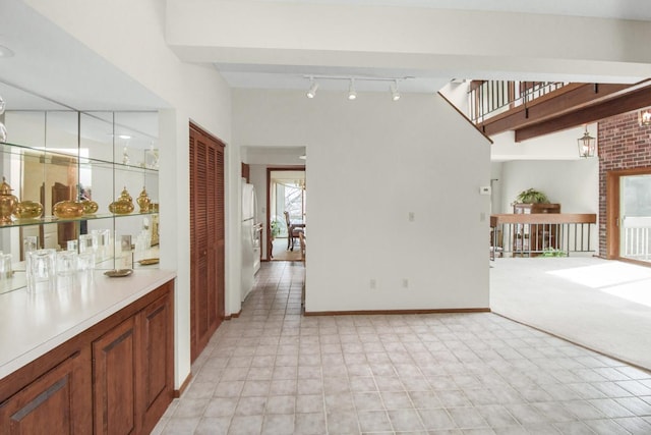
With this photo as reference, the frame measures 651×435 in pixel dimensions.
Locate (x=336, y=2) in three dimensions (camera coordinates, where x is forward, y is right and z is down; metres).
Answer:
(2.32, 0.07, -1.41)

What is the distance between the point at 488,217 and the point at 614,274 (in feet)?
12.3

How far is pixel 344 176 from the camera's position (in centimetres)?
428

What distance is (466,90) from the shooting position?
5305 millimetres

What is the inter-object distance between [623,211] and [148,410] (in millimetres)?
9404

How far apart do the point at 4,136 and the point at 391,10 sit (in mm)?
2286

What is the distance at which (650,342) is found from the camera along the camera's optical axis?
3.40 m

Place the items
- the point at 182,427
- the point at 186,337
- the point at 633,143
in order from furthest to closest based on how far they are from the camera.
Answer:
the point at 633,143 > the point at 186,337 > the point at 182,427

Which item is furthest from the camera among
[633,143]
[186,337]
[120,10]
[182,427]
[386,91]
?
[633,143]

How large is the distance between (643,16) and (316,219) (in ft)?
10.8

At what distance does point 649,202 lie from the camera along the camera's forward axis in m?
7.39

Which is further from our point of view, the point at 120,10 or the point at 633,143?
the point at 633,143

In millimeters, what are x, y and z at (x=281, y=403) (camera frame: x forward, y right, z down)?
(2434, -306, 1289)

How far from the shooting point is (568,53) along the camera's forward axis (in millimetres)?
2469

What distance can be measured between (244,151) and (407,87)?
7.35ft

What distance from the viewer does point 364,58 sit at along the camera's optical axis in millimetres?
2473

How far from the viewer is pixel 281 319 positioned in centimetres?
415

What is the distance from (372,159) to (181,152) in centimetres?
238

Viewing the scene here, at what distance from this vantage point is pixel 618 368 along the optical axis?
294cm

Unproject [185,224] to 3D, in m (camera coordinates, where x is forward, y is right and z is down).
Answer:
(2.72, -1.08, 0.06)

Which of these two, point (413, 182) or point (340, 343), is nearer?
point (340, 343)

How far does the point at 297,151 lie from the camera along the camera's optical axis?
5.26 meters
